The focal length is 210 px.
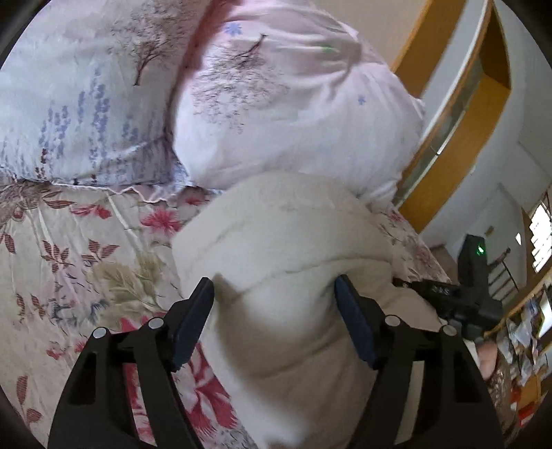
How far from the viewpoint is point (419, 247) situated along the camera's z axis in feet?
1.578

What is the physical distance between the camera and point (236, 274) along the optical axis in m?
0.120

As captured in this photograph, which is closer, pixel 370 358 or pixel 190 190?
pixel 370 358

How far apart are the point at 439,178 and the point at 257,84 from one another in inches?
63.60

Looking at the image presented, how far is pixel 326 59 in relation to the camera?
0.222m

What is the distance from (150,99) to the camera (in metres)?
0.173

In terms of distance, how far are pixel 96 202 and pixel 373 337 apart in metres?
0.276

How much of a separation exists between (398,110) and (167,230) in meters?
0.415

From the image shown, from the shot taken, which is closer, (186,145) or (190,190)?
(186,145)

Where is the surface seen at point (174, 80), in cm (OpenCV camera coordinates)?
(-11.8, -16.9, 18.6)

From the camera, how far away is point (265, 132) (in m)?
0.234

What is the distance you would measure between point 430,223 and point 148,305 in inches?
70.46

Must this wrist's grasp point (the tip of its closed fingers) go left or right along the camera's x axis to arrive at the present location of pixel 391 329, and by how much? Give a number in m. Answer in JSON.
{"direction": "right", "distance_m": 0.044}

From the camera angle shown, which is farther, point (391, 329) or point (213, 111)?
point (213, 111)

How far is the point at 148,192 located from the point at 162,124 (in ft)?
0.278

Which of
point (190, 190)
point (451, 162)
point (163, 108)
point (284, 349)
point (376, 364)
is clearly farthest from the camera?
point (451, 162)

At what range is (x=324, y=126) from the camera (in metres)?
0.258

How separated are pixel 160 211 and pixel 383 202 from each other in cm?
44.6

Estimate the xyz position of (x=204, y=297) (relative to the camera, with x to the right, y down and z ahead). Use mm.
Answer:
(-36, 37, 100)

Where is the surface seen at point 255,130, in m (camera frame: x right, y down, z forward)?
(-0.023, -0.111, 0.229)

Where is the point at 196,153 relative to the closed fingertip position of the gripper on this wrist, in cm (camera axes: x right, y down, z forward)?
(-9.2, -11.8, 9.4)

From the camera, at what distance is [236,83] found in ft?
0.657

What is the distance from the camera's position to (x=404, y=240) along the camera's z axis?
463 mm

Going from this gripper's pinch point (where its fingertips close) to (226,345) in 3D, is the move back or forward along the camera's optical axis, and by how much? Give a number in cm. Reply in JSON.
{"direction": "back", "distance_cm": 2.6}

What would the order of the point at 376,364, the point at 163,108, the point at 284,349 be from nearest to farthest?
the point at 376,364 → the point at 284,349 → the point at 163,108

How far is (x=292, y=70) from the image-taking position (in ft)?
0.723

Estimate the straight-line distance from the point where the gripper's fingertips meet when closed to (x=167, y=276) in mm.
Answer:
105
